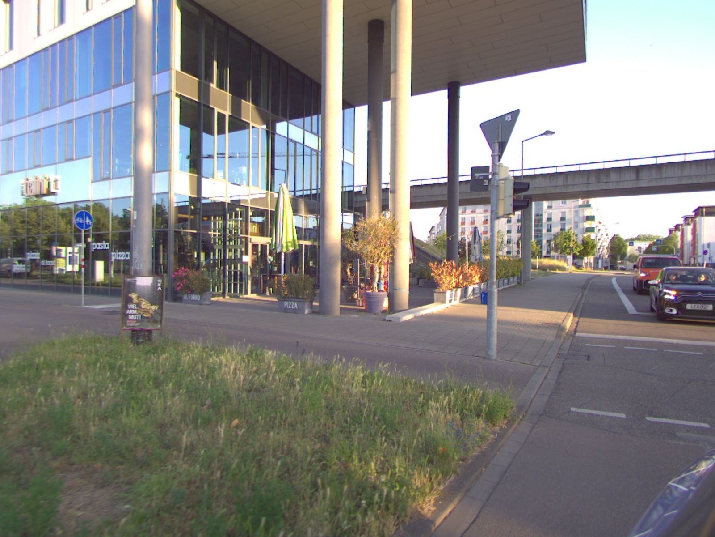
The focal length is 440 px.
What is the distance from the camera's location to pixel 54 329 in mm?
8510

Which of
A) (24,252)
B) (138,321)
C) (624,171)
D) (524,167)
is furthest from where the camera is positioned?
(524,167)

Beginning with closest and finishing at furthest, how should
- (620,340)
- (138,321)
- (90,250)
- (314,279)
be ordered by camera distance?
(138,321), (620,340), (314,279), (90,250)

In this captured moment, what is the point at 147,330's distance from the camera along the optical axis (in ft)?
24.3

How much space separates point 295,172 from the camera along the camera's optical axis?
21544 mm

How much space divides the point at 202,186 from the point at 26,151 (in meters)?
10.5

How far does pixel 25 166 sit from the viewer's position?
19527mm

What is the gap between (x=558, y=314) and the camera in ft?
41.3

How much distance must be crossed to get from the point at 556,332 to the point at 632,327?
254 centimetres

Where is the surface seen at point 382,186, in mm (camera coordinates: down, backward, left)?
(-3110, -17556, -963)

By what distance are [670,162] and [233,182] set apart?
2456 cm

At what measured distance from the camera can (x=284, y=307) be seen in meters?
12.9

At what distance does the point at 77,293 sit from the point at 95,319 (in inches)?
365

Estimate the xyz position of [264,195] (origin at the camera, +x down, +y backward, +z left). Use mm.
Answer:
(-3137, -19548, 4169)

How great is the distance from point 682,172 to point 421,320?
23.5m

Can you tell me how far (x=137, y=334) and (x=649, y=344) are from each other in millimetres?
9515

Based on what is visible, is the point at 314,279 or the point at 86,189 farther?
the point at 86,189

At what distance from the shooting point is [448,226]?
23.8 metres

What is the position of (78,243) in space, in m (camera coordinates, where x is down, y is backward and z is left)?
(-2.14, -37.82, 24.80)

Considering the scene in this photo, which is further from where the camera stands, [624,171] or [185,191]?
[624,171]

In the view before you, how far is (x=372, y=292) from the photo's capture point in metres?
12.9

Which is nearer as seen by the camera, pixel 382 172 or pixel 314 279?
pixel 314 279

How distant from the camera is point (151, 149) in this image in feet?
24.4
